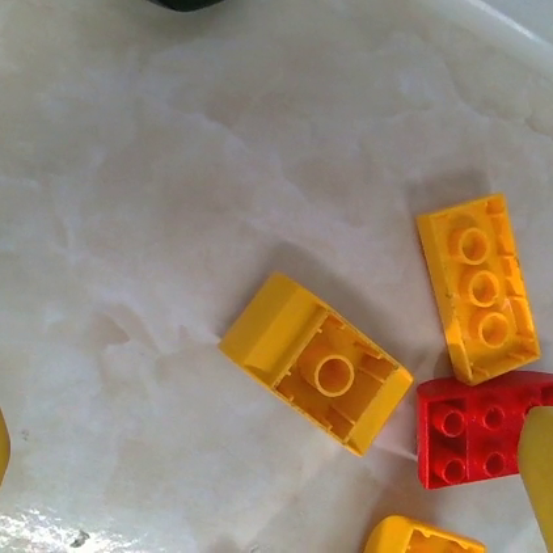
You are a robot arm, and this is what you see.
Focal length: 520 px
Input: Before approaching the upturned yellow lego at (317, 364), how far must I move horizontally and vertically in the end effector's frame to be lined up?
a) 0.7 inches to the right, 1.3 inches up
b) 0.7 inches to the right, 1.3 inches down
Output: b
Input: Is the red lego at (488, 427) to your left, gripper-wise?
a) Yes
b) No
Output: b
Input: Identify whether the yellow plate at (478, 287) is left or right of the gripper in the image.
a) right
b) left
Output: a
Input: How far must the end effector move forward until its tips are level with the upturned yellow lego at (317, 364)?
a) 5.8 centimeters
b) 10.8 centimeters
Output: a
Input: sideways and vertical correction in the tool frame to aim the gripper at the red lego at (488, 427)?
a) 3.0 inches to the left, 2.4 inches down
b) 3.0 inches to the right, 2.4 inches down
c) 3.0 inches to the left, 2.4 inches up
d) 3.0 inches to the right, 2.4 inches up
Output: b
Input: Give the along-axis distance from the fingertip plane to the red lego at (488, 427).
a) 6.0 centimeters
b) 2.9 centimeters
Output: a
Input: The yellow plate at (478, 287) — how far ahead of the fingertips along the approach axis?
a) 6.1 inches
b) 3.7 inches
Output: b
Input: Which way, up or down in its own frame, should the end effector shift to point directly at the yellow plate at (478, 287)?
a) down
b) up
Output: a
